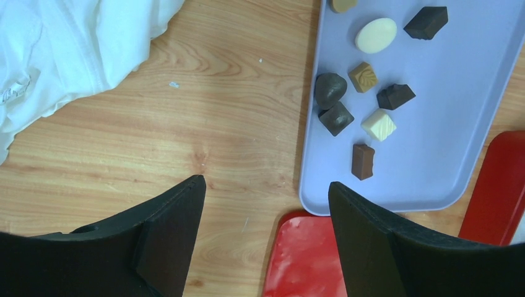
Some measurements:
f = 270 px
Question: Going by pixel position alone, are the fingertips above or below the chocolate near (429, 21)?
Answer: below

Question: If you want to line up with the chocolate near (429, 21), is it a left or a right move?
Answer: right

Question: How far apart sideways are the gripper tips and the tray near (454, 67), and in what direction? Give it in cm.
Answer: right: 19.8 centimeters

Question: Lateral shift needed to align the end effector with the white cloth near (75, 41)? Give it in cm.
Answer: left: 12.4 centimeters

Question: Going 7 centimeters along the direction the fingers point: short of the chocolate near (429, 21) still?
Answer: yes

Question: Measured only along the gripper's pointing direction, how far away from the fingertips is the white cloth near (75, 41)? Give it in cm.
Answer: 7.8 centimeters

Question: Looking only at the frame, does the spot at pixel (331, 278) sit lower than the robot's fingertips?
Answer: yes

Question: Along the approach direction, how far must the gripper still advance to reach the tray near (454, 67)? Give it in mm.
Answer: 172 millimeters

